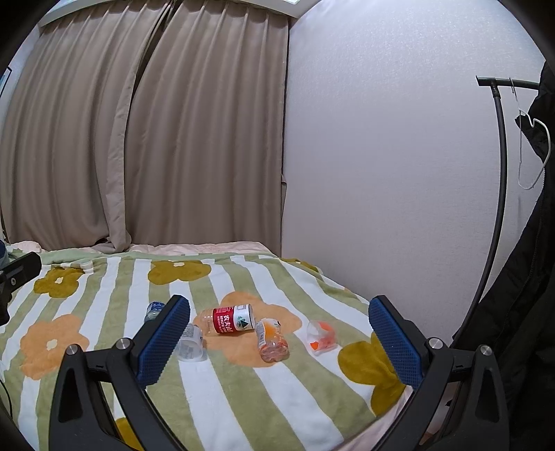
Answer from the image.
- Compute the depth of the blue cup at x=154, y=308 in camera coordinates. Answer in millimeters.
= 425
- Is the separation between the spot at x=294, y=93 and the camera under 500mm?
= No.
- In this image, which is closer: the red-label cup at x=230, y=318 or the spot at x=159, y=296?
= red-label cup at x=230, y=318
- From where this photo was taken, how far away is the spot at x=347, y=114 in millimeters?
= 809
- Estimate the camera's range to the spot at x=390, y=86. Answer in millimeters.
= 580
